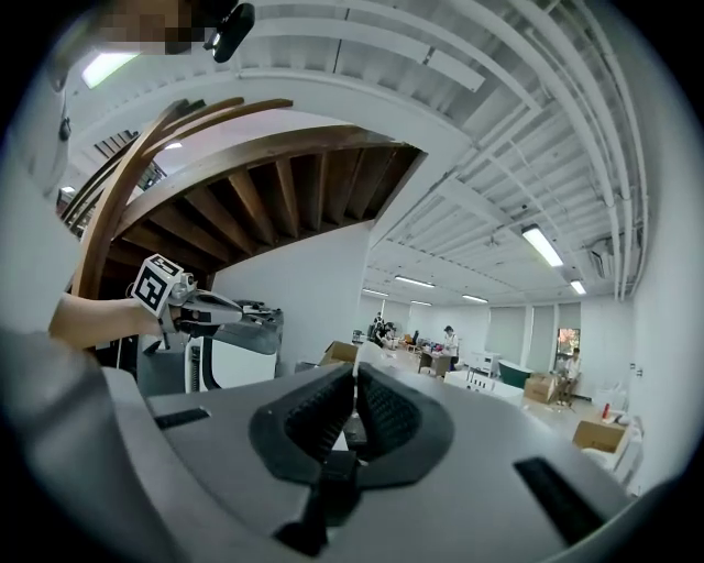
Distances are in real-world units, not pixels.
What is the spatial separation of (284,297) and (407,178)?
1746 mm

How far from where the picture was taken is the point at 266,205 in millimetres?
1231

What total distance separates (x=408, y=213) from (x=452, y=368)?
4.23m

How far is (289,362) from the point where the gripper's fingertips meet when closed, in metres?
1.97

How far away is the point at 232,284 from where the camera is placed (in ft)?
5.49

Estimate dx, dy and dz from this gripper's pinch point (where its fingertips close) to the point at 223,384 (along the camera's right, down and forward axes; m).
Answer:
(-0.526, 0.359, 0.394)

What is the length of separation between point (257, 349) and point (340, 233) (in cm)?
171.3

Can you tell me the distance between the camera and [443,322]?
5.55 meters

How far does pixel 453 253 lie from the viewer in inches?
110.34

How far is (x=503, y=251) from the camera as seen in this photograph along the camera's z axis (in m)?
2.20

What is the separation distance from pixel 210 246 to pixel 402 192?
72.89 inches

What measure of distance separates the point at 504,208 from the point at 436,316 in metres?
5.05

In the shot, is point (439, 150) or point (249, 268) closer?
point (439, 150)

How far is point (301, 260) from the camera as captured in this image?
1896 millimetres

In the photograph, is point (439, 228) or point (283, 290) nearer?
point (283, 290)

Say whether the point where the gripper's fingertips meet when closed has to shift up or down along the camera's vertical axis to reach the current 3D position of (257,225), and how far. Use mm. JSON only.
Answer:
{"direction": "up", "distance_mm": 543}

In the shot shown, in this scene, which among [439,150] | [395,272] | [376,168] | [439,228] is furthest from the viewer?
[395,272]

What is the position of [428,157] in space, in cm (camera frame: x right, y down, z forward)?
(51.8, -89.4, 97.3)

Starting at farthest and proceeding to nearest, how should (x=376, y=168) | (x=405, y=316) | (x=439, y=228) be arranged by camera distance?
(x=405, y=316)
(x=439, y=228)
(x=376, y=168)

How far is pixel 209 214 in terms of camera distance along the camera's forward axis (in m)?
0.86

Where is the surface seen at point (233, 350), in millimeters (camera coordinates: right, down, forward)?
(-483, 269, 542)

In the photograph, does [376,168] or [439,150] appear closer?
[439,150]

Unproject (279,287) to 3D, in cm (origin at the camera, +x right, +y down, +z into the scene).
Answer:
(-87.4, 6.2, 180.5)

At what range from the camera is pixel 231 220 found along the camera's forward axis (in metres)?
1.14

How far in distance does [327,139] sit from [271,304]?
1660 millimetres

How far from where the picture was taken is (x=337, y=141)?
785mm

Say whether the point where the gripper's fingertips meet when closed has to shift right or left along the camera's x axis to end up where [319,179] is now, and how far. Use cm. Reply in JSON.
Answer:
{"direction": "left", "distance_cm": 25.8}
